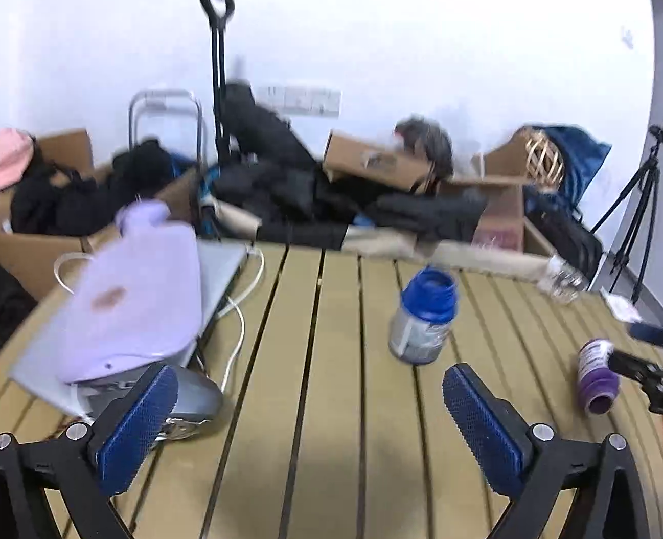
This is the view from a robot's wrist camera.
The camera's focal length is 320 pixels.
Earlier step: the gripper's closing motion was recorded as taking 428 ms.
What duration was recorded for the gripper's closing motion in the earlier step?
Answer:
428 ms
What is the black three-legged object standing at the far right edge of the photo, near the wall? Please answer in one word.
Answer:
Tripod
Which is closer: the surface at [258, 255], the surface at [509, 39]?
Answer:
The surface at [258, 255]
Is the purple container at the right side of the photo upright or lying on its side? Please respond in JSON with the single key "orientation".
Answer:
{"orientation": "lying on its side"}
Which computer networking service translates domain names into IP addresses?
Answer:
The Domain Name System (DNS)
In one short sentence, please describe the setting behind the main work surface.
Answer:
Cardboard boxes and dark bags are piled up against a white wall.
Please tell me the depth of the surface at [115, 409] as seen from the camera.
Answer:
7.0 centimetres
